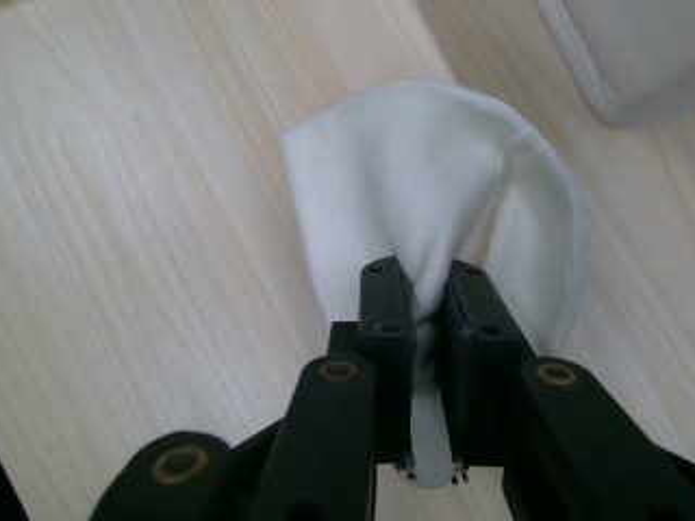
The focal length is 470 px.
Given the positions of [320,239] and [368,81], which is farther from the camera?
[368,81]

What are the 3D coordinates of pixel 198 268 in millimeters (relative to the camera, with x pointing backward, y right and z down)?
(-166, -51, 3)

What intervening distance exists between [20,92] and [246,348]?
0.119 m

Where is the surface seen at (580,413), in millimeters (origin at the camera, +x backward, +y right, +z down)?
(-59, 30, 20)

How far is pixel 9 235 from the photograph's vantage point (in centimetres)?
16.8

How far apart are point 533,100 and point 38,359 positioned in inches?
7.63

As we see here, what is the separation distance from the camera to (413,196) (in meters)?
0.115

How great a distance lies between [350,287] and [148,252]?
8.2 centimetres

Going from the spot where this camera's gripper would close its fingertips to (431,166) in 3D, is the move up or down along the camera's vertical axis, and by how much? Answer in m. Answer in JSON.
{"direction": "up", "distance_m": 0.029}

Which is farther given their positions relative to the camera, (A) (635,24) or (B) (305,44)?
(B) (305,44)

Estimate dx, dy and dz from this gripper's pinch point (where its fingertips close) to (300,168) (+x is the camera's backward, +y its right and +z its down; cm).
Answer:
(-1.6, -2.7, -3.1)

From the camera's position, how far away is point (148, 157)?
167mm

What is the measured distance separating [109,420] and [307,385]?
130 millimetres

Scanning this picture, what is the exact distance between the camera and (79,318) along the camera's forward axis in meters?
0.167

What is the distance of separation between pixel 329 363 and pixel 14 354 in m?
0.147

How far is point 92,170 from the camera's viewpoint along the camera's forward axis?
0.550 feet

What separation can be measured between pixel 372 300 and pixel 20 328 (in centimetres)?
14.2

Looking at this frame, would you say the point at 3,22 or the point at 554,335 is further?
the point at 3,22

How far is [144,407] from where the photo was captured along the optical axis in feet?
0.542

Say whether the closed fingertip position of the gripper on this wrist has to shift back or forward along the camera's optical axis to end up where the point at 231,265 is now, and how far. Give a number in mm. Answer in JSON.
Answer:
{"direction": "forward", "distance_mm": 53}

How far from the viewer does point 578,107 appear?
161 mm

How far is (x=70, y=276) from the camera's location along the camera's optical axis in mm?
167

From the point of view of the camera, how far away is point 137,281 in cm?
16.6

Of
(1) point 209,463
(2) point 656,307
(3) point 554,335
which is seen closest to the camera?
(1) point 209,463

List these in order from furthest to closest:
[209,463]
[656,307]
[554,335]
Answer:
[656,307] → [554,335] → [209,463]

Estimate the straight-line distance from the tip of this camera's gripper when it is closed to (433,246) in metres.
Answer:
0.011

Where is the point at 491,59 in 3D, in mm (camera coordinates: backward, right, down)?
(-163, 51, -71)
